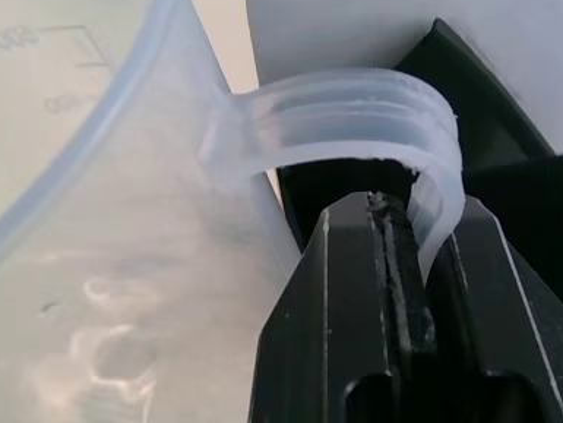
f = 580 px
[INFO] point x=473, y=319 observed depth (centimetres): 6.0
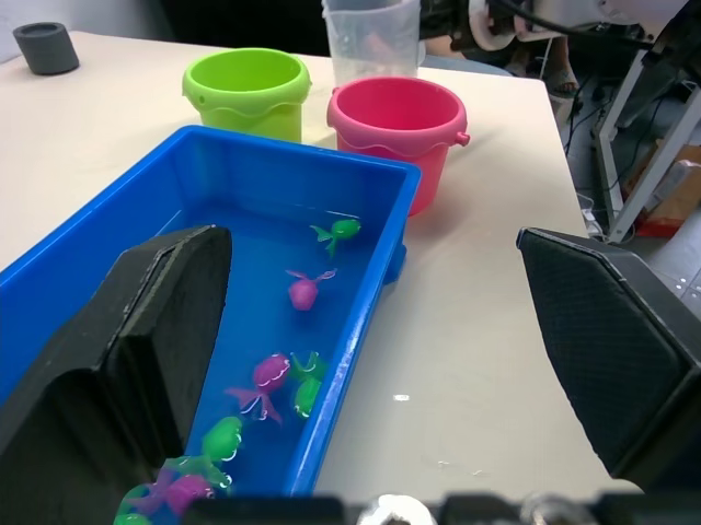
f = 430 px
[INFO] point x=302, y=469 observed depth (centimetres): 16.2
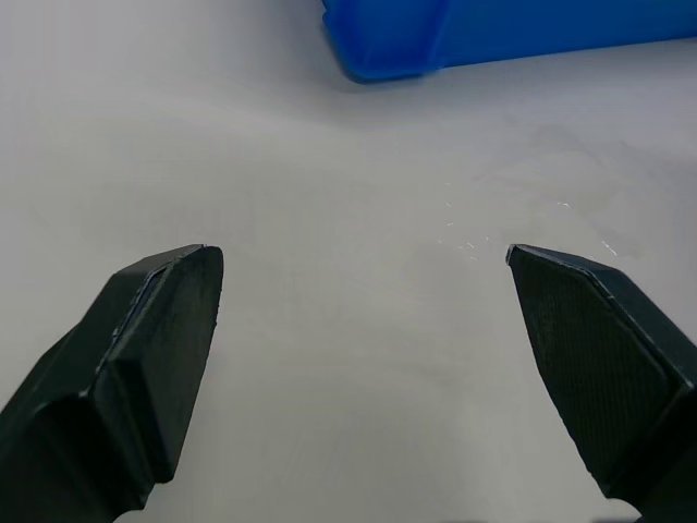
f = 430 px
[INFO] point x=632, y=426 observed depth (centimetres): 6.1
